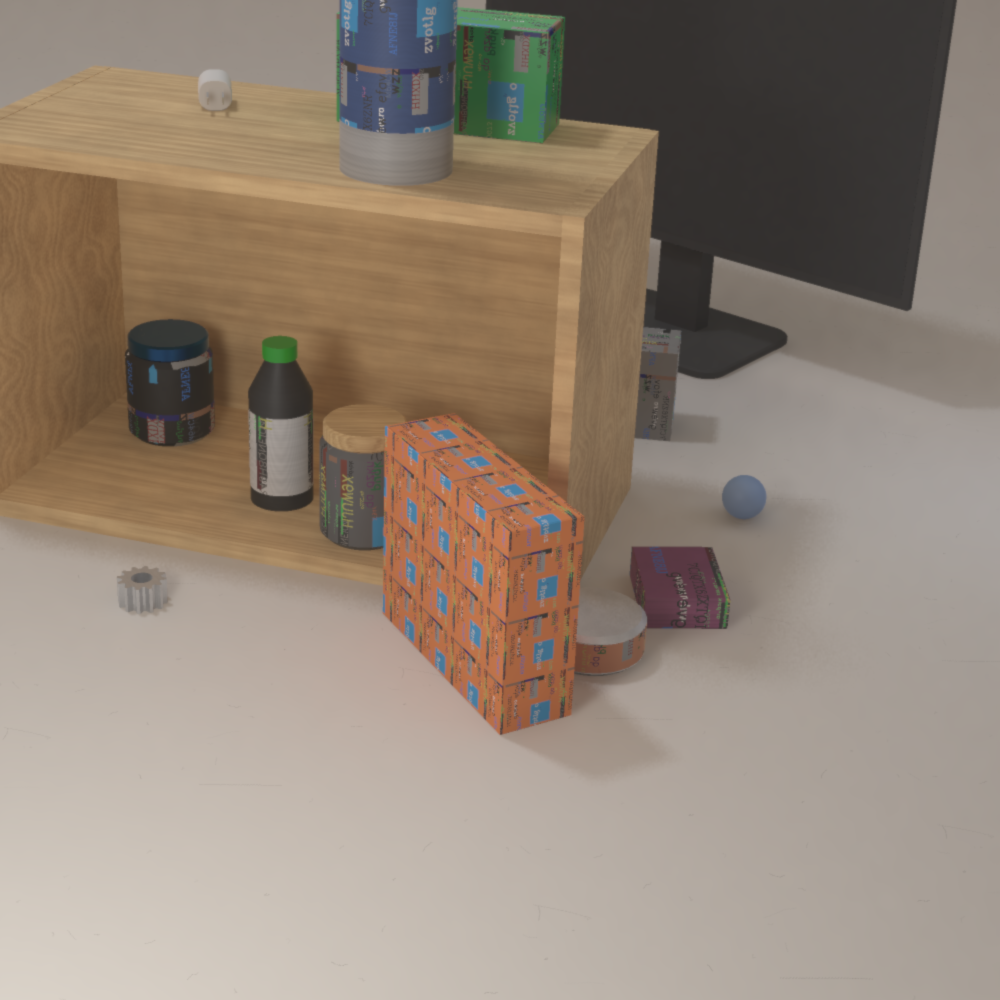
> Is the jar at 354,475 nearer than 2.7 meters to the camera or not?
yes
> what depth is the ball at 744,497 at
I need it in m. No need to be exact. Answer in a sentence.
It's about 1.6 meters away.
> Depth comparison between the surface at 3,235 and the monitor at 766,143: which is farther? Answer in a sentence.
My answer is the monitor at 766,143.
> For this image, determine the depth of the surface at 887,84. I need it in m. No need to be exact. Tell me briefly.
1.8 meters from the camera.
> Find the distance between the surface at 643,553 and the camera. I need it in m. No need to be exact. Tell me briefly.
Roughly 1.5 meters.
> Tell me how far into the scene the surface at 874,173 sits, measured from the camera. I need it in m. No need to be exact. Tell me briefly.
Approximately 1.8 meters.
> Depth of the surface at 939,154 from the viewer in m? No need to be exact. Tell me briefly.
About 2.8 meters from the camera.
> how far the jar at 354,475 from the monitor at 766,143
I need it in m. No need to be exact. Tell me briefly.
approx 0.7 meters
